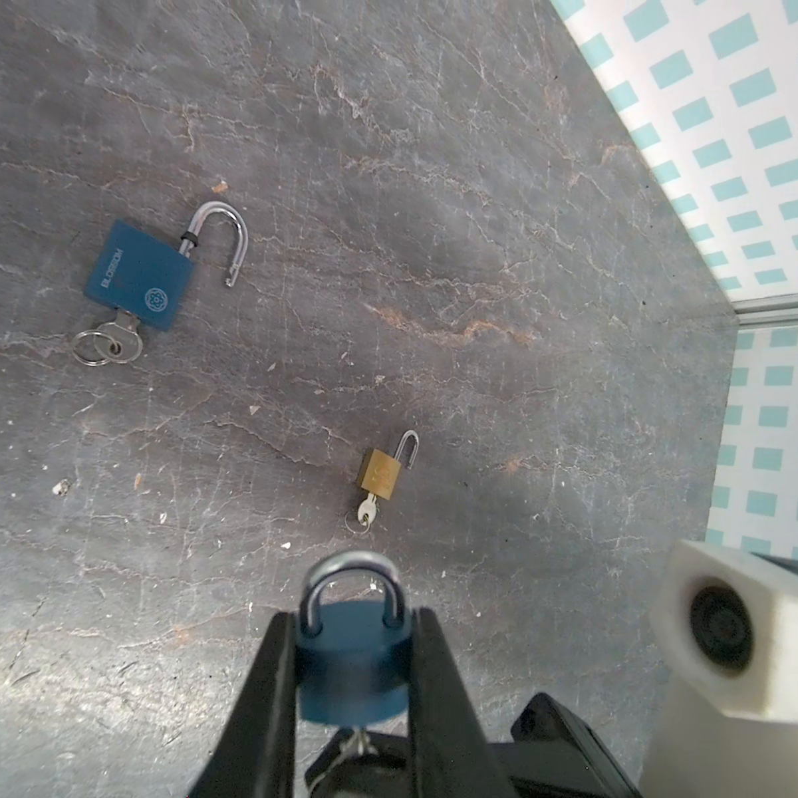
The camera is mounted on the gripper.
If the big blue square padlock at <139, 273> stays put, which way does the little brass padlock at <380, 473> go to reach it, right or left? left
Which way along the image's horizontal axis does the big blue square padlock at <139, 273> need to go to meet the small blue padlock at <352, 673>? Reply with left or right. right
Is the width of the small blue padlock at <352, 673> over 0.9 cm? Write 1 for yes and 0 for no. 1
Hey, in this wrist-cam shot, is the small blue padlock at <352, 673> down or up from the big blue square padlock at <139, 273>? down
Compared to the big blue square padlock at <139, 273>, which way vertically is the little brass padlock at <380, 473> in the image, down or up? down
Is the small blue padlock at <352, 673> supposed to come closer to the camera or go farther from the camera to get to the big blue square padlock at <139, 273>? farther
